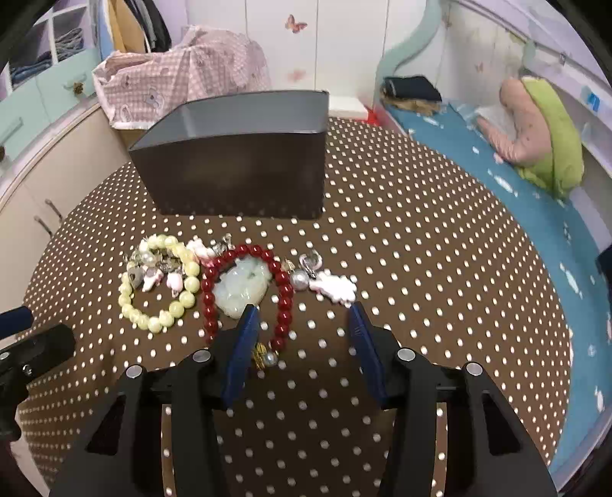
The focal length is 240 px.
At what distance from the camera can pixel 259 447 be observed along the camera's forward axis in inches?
3.34

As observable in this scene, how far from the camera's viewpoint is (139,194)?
0.201 m

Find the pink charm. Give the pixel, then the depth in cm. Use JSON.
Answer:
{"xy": [332, 287], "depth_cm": 12.9}

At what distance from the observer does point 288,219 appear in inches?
6.66

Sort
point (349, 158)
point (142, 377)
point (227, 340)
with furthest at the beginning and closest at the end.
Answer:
point (349, 158)
point (227, 340)
point (142, 377)

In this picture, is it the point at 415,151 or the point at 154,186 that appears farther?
the point at 415,151

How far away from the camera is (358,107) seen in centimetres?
110.9

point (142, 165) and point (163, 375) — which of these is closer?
point (163, 375)

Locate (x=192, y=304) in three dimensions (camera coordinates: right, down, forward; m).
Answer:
(-0.064, 0.030, 0.126)

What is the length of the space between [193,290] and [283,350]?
0.062m

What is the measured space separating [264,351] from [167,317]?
0.061 m

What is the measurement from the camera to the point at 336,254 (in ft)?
0.494

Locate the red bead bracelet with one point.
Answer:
[284,304]

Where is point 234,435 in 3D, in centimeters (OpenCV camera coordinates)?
(-3.3, 8.9, 8.8)

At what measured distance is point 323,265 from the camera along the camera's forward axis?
0.146 m

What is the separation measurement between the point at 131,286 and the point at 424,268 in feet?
0.663

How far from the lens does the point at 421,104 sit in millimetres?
985

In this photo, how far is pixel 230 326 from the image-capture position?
4.87 inches

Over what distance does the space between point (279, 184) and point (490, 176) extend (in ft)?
3.313

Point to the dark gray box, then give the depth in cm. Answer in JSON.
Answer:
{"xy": [237, 152], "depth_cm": 12.7}
